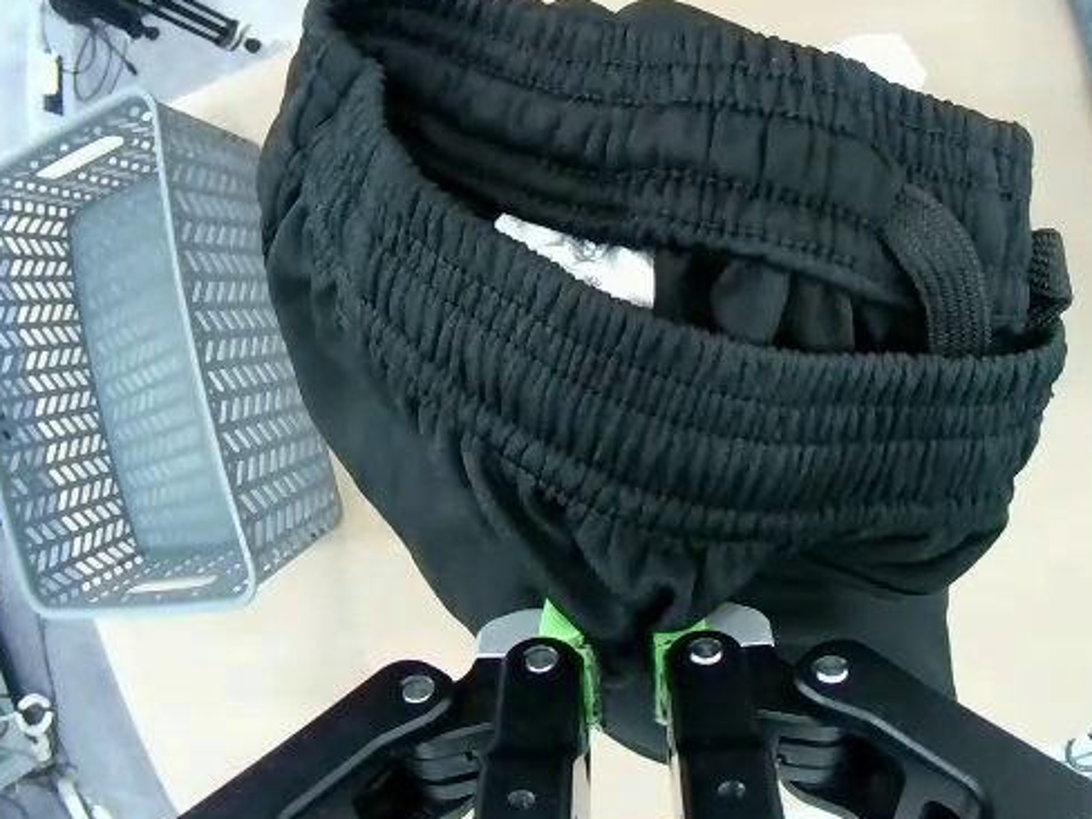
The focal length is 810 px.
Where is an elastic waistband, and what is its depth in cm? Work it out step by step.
Pixel: (665, 334)
Endpoints: (584, 510), (734, 27)
Size in pixels = √((734 - 584)² + (510 - 27)²) = 506 px
True size ≈ 7.0 cm
Distance from the camera = focal length · true size / size in pixels = 810 · 7.0 / 506 = 11.2 cm
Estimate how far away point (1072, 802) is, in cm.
7.1
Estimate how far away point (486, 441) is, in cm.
11.0
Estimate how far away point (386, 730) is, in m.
0.089
